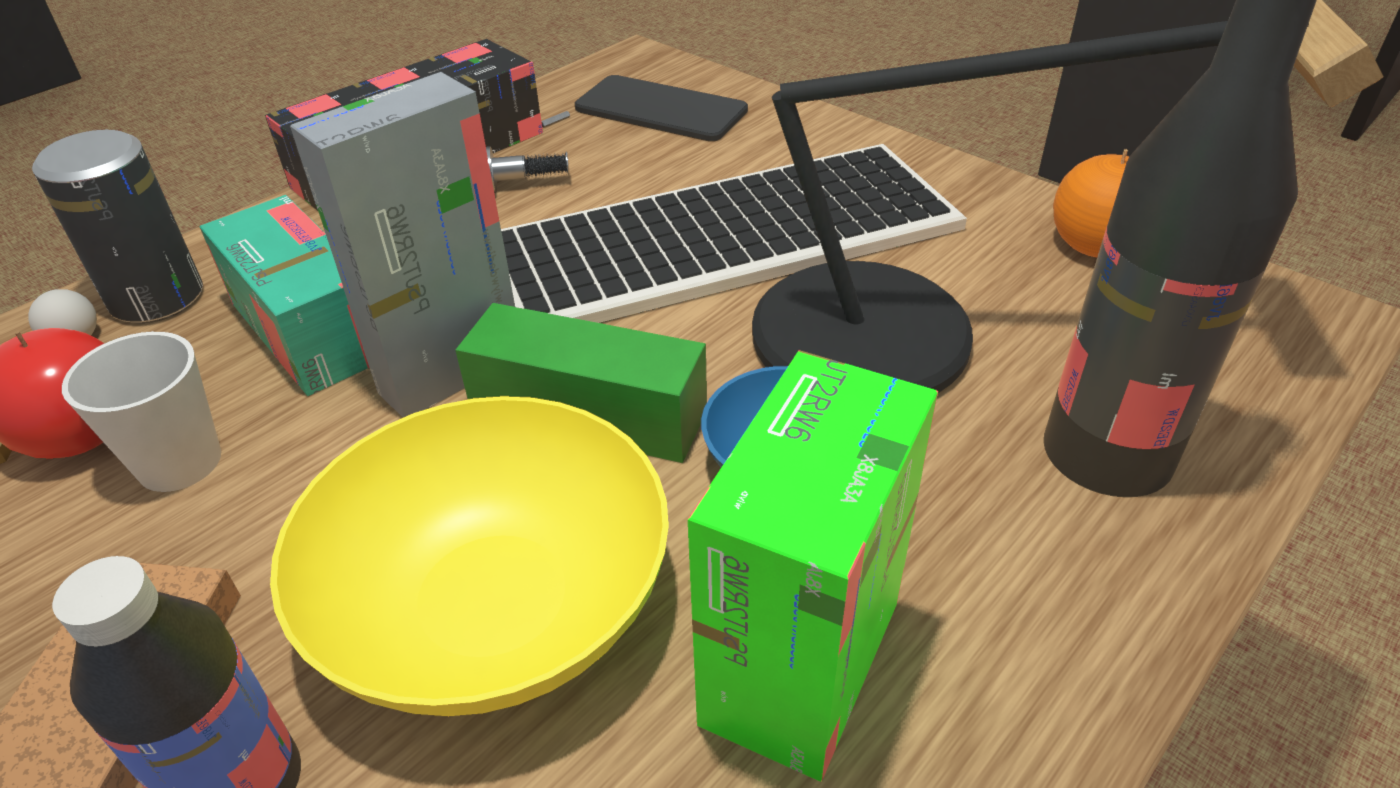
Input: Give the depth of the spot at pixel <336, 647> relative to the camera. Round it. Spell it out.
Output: Forty-seven centimetres
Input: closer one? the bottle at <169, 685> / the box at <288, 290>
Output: The bottle
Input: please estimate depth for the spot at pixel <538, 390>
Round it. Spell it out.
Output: Fifty-nine centimetres
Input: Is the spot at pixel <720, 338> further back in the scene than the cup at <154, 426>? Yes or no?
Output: Yes
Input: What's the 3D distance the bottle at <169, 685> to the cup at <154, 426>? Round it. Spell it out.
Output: Twenty-three centimetres
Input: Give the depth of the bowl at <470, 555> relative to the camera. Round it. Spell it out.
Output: Fifty-four centimetres
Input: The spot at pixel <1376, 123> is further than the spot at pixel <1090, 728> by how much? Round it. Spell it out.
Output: One hundred sixty-eight centimetres
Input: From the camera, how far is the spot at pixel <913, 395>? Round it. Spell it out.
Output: Forty-one centimetres
